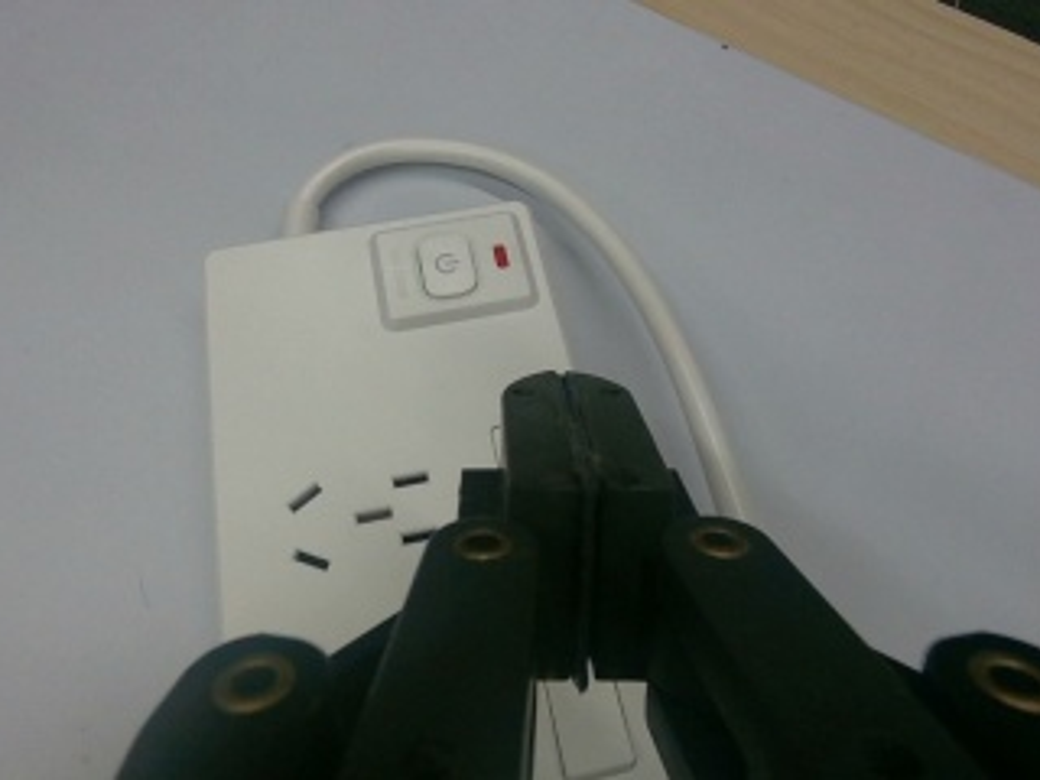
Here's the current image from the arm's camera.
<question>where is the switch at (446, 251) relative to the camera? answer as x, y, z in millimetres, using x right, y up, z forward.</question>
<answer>(-13, 34, 175)</answer>
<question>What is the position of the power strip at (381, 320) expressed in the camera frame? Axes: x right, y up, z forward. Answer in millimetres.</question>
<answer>(-28, 17, 170)</answer>
